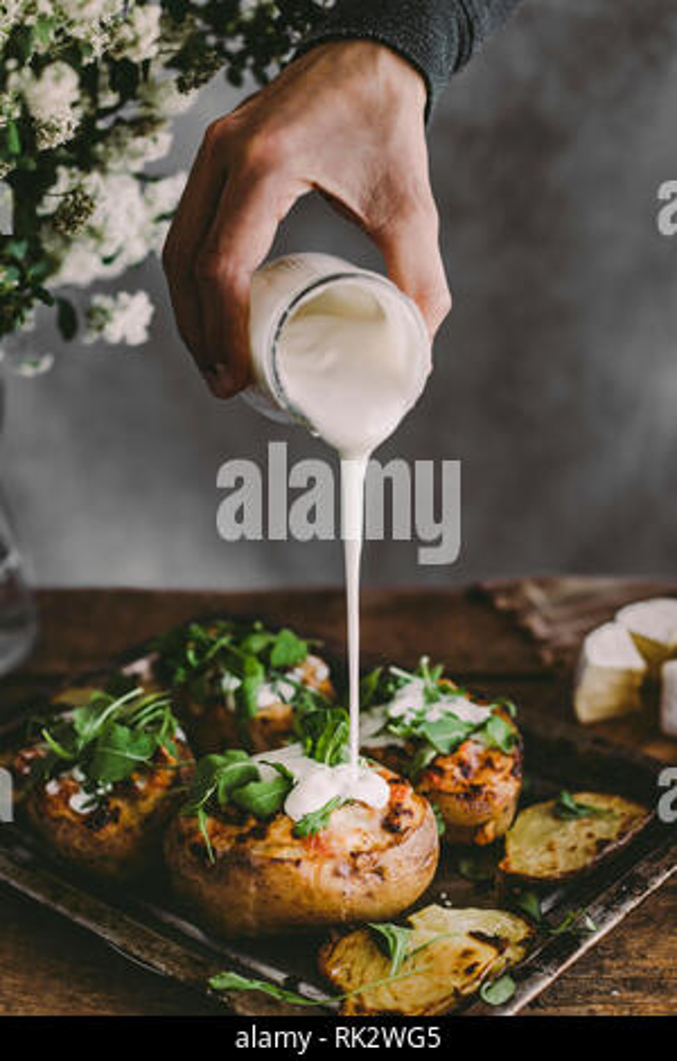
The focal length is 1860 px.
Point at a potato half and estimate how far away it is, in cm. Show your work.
Position in the image: (305, 867)
Endpoints: (174, 881), (436, 849)
Span in the image = sqrt((436 - 174)^2 + (881 - 849)^2) = 264 px
Actual span ≈ 9.2 cm
Distance from the camera = focal length * actual span / span in the image = 1860 * 9.2 / 264 = 64.8 cm
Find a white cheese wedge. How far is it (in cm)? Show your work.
Position in the image: (608, 676)
Endpoints: (599, 721), (617, 624)
Span in the image = sqrt((617 - 599)^2 + (721 - 624)^2) = 99 px
Actual span ≈ 4.3 cm
Distance from the camera = focal length * actual span / span in the image = 1860 * 4.3 / 99 = 80.8 cm
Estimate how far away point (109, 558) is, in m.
1.188
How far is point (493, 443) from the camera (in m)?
1.158
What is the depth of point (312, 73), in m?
0.641
